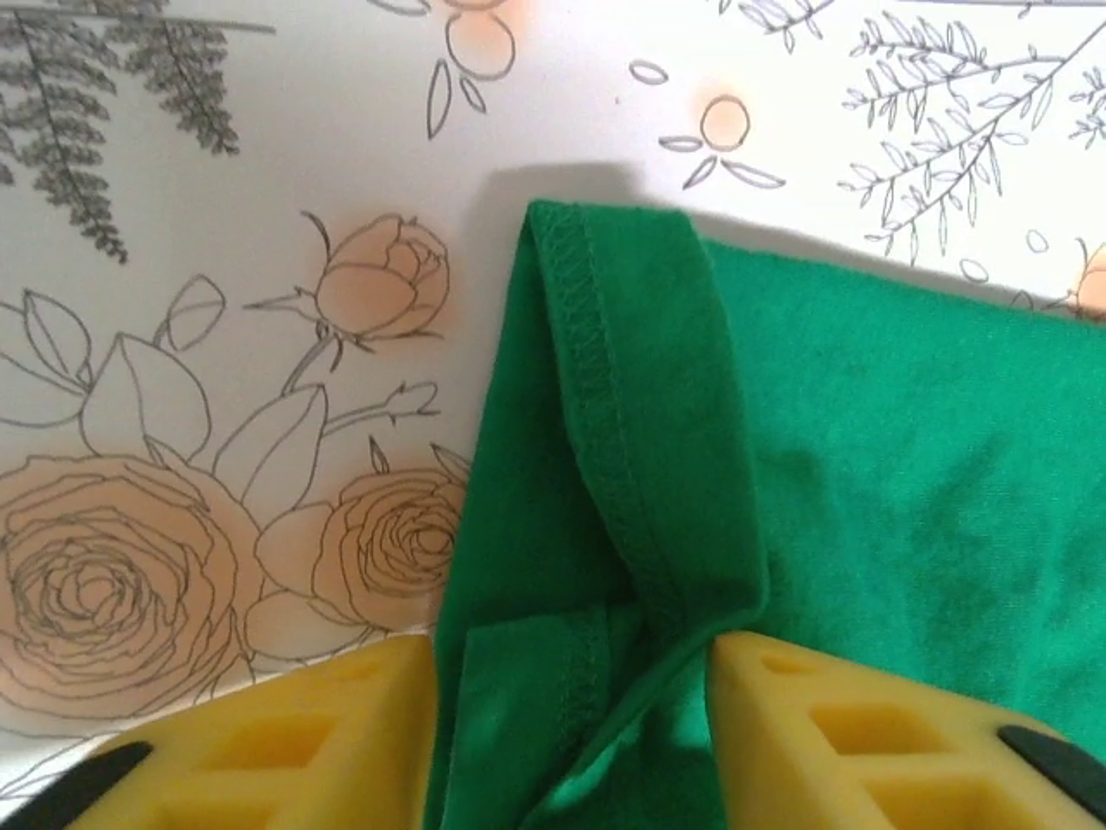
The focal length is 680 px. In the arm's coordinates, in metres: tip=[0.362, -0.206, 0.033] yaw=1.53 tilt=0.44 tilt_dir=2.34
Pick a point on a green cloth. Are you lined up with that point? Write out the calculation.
Green cloth: at (832, 459)
Where the gripper would land: (567, 655)
Offset right in the picture ~ 0.049 m
Offset up in the picture ~ 0.023 m
Picture right, in the arm's axes = (cos(yaw), sin(yaw)) = (cos(1.53), sin(1.53)) = (0.041, 0.999)
Picture up, in the arm's axes = (-sin(yaw), cos(yaw)) = (-0.999, 0.041)
Move = offset right * picture right + offset up * picture up = 0.049 * (0.041, 0.999) + 0.023 * (-0.999, 0.041) = (-0.021, 0.050) m
Goal = tip + move = (0.362, -0.206) + (-0.021, 0.050) = (0.341, -0.156) m
Length of the move = sqrt((-0.021)**2 + 0.050**2) = 0.054 m
Lined up (within 0.02 m)? 0.054 >= 0.02, so no
